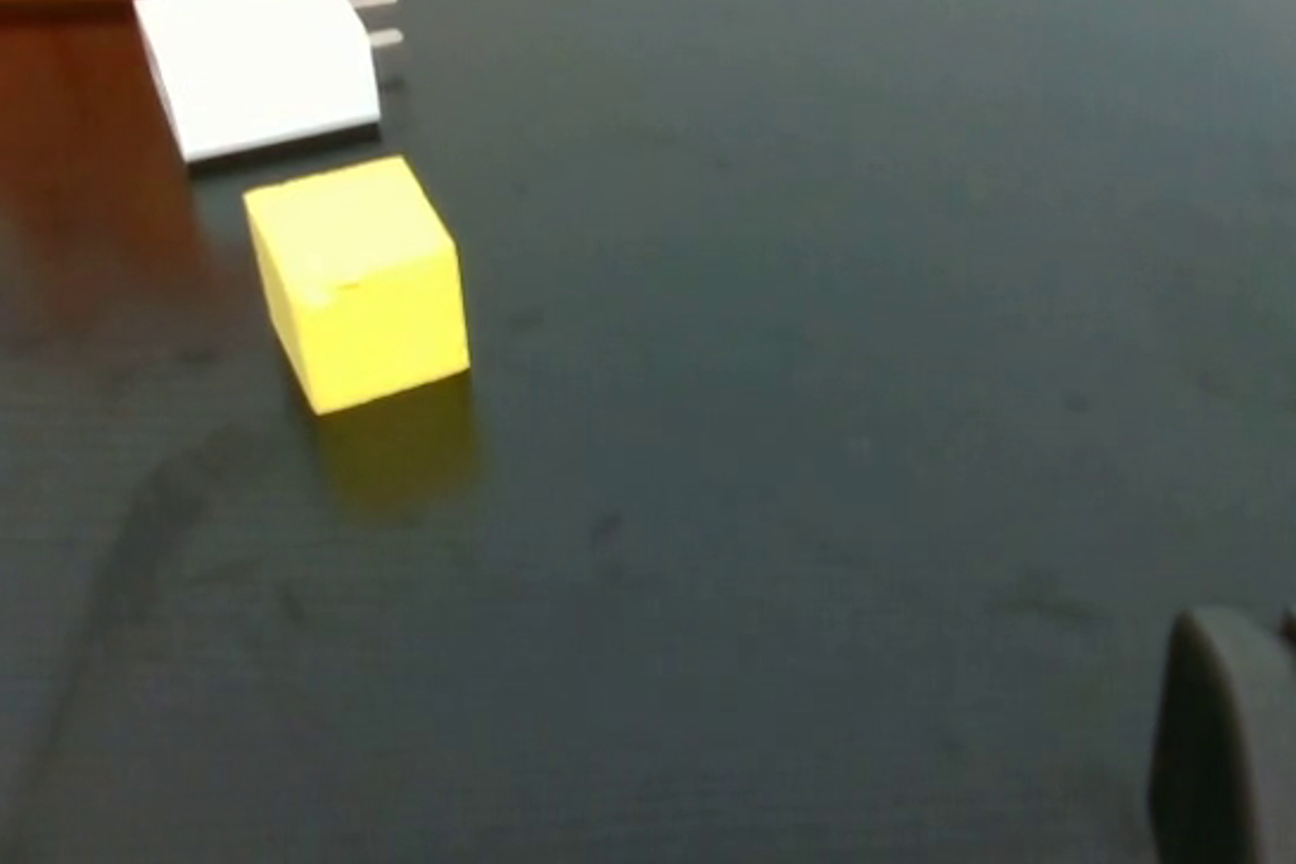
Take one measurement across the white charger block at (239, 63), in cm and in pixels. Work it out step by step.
Actual span ~ 5.5 cm
Edges: (158, 81), (369, 36)
Span in the image = sqrt((369 - 158)**2 + (81 - 36)**2) = 216 px
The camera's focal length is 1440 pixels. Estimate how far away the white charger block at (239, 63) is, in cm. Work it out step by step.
Depth = focal length * actual span / span in the image = 1440 * 5.5 / 216 = 36.7 cm
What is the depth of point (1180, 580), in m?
0.295
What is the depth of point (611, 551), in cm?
29.2
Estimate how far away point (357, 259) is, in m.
0.302
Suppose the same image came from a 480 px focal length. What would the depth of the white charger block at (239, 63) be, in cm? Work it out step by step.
Depth = focal length * actual span / span in the image = 480 * 5.5 / 216 = 12.2 cm
